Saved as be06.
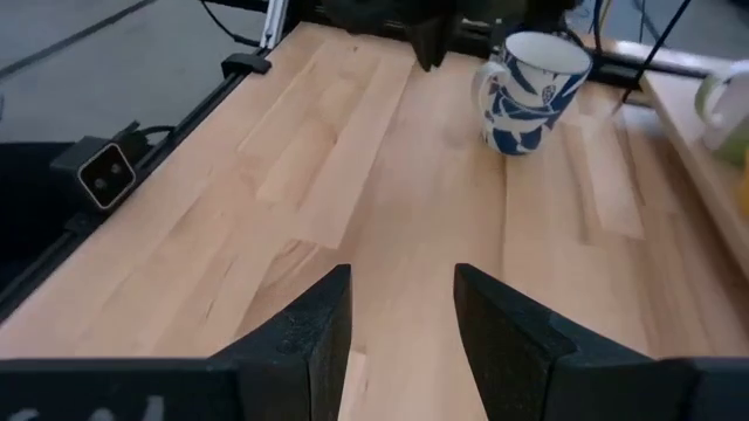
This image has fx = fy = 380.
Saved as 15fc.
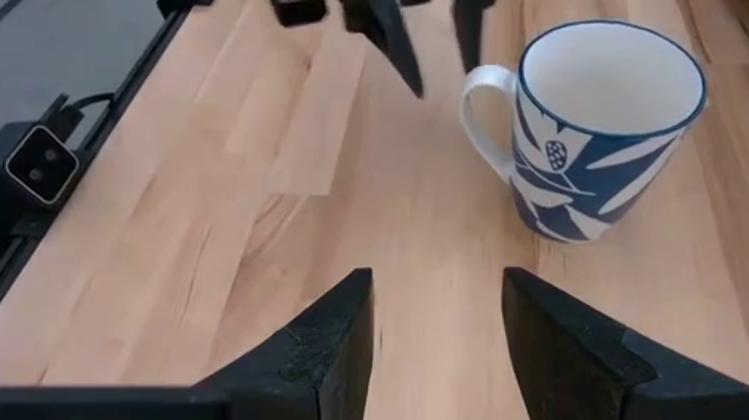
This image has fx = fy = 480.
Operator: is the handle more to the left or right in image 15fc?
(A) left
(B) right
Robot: B
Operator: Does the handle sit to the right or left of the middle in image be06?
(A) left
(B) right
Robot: B
